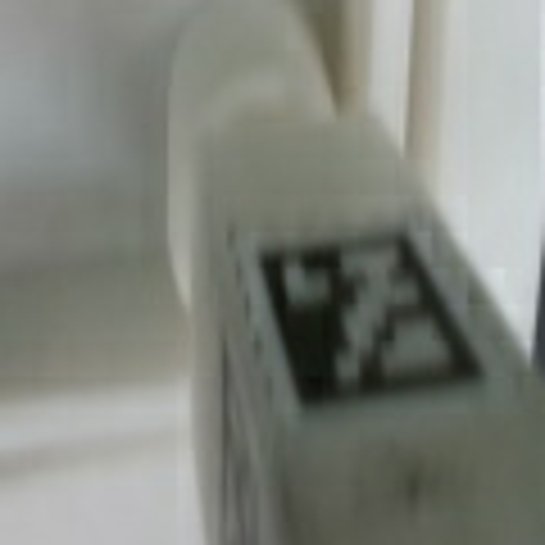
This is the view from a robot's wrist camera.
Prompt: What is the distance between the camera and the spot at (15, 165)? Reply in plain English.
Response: 147 millimetres.

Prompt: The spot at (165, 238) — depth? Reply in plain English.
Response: Its depth is about 156 millimetres.

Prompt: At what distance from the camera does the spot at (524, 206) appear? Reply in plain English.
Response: About 134 millimetres from the camera.

